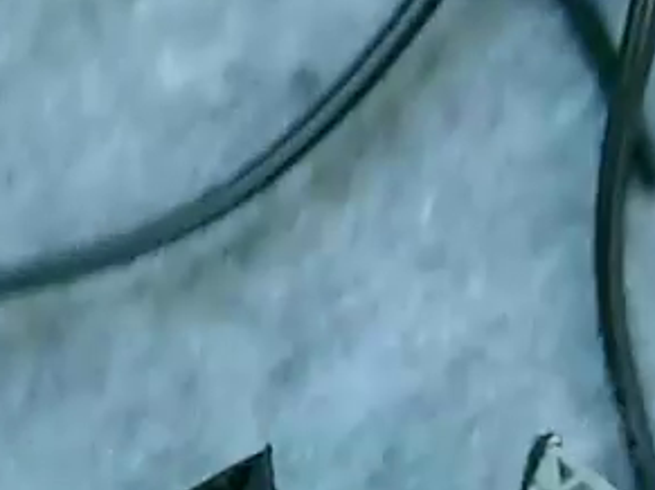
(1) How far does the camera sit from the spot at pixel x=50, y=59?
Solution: 5.0 inches
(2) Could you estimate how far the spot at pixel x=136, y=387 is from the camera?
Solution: 5.4 inches
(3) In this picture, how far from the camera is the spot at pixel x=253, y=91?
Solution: 4.9 inches
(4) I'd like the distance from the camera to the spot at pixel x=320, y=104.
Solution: 4.8 inches
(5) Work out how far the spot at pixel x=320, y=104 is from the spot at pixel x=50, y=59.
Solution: 1.3 inches
